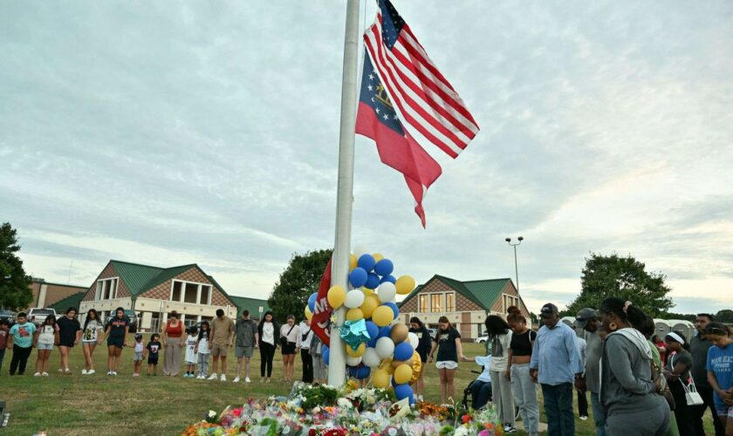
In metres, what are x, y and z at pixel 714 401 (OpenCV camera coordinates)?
(4.44, 2.35, 6.12)

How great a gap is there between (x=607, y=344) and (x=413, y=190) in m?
3.08

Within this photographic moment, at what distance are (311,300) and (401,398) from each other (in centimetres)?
180

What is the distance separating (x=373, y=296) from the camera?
631 cm

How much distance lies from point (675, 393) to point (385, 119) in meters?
5.45

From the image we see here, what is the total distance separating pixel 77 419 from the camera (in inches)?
279

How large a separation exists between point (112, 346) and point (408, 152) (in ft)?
35.4

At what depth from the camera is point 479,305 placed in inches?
2034

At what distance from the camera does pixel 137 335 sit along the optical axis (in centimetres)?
1395

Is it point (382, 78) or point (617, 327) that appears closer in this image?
point (617, 327)

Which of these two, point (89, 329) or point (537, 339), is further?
point (89, 329)

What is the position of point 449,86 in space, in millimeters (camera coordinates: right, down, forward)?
(1203, -1896, 6914)

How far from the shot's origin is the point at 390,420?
438 cm

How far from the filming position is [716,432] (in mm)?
6418

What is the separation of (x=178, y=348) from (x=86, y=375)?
2.29 metres

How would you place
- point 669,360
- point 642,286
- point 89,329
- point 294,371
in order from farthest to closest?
1. point 642,286
2. point 294,371
3. point 89,329
4. point 669,360

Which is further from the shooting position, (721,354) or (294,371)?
(294,371)

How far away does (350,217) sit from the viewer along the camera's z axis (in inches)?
239

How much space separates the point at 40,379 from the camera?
36.8ft

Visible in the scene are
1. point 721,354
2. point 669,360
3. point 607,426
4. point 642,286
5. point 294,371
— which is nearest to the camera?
point 607,426

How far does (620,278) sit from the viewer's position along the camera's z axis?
44156mm

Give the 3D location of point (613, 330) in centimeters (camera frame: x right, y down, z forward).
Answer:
(216, 98, 420)

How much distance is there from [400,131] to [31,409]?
731 centimetres
